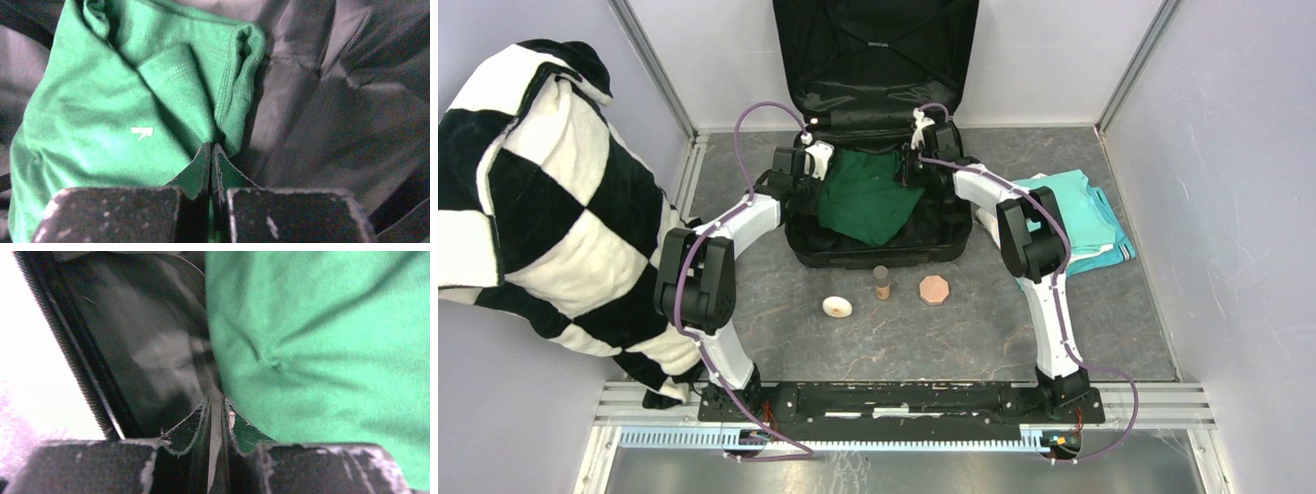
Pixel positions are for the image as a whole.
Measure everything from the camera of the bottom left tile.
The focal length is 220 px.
Operator: Which of these is closer to the viewer: the spot at pixel <166, 287> or the spot at pixel <293, 377>?
Options: the spot at pixel <293, 377> | the spot at pixel <166, 287>
Robot: the spot at pixel <293, 377>
Operator: Does the green shirt at <314, 342> lie farther from the camera than the spot at pixel <89, 342>?
Options: No | Yes
Robot: Yes
Operator: What is the distance between the camera and the spot at pixel <256, 267>?
Options: 59 centimetres | 29 centimetres | 14 centimetres | 7 centimetres
Robot: 14 centimetres
Operator: How far does the camera sit from the spot at pixel <277, 300>?
Options: 141 centimetres | 14 centimetres | 65 centimetres | 30 centimetres
Robot: 14 centimetres
